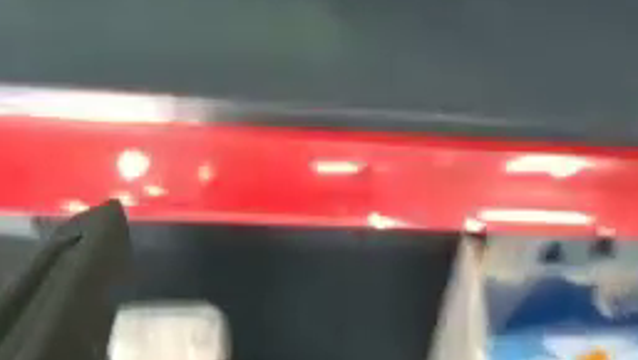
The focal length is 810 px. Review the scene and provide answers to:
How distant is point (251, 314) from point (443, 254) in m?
0.21

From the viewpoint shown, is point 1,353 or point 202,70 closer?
point 1,353

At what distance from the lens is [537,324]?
0.54 m

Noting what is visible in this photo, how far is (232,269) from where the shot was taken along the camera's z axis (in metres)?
0.83

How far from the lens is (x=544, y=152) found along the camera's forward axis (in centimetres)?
34.3

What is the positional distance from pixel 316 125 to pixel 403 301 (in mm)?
500

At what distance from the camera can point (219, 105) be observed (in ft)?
1.11

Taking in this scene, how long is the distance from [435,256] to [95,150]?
0.57 m

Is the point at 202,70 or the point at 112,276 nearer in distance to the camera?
the point at 112,276

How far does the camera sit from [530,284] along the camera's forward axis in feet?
1.84

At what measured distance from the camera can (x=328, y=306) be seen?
31.53 inches

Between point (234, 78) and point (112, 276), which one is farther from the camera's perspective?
point (234, 78)

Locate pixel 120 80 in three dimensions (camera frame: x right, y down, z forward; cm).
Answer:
(-7.9, -3.9, 34.2)

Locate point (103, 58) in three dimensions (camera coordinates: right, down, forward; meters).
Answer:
(-0.088, -0.049, 0.353)

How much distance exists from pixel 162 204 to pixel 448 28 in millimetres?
161

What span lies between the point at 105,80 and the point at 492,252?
11.96 inches

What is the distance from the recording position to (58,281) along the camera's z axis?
0.11 meters

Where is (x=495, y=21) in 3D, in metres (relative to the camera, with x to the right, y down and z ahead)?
(0.088, -0.077, 0.405)

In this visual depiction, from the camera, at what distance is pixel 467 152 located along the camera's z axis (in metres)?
0.34

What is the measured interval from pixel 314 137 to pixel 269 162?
21mm

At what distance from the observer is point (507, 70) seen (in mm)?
374
